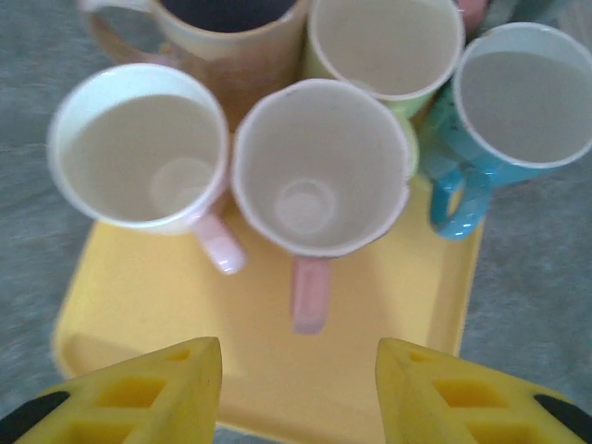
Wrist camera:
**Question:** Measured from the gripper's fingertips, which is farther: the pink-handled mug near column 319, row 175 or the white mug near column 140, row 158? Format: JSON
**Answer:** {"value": "white mug"}

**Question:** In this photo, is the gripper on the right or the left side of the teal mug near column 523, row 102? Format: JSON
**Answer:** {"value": "left"}

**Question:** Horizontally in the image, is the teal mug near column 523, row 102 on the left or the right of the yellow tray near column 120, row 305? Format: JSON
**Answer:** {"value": "right"}

